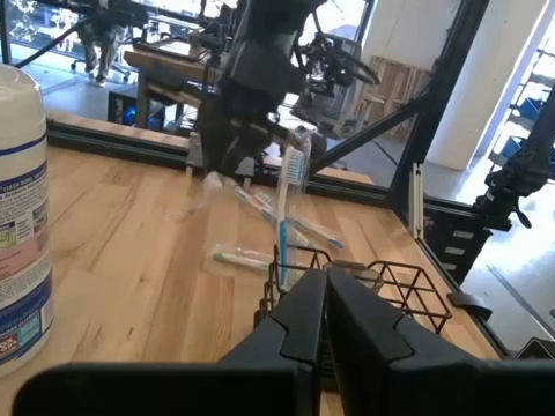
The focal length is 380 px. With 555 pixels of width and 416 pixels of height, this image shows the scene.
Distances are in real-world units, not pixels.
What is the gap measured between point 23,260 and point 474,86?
4.274 m

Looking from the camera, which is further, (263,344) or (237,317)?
(237,317)

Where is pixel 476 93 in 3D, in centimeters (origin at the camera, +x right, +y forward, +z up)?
(204.2, 373.6, 117.8)

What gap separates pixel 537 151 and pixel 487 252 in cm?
230.9

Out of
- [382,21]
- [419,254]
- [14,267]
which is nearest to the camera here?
[14,267]

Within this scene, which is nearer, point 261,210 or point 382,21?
point 261,210

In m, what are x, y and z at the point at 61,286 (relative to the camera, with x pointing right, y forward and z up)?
(-0.216, 0.381, -0.078)

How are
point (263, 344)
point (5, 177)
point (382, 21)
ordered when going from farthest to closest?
point (382, 21) > point (5, 177) > point (263, 344)

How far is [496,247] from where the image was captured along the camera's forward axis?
282.4 cm

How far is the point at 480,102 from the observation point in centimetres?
377.1

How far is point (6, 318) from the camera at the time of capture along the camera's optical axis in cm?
26.2

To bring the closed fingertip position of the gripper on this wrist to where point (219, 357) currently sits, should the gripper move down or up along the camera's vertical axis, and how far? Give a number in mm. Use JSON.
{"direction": "down", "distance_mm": 118}

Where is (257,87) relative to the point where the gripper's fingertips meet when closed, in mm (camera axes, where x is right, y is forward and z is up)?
(-32, 229, 128)

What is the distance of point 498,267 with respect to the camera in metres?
2.547

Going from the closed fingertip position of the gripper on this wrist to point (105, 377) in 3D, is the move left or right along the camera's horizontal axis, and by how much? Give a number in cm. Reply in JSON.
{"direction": "left", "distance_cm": 3.1}

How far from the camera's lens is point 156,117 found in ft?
8.285

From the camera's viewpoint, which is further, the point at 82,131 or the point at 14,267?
the point at 82,131

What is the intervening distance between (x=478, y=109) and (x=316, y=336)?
440.1 cm

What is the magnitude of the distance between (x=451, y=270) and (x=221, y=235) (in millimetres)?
562

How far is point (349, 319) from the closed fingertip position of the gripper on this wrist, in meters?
0.032

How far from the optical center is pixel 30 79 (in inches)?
9.76

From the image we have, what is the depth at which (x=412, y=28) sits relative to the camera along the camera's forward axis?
407.5cm

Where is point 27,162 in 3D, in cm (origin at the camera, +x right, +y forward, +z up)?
(-15.4, 23.6, 2.8)

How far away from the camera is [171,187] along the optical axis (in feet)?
2.055

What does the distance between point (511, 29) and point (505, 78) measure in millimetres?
445

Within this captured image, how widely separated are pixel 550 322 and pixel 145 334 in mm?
2471

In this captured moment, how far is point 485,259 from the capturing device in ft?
8.555
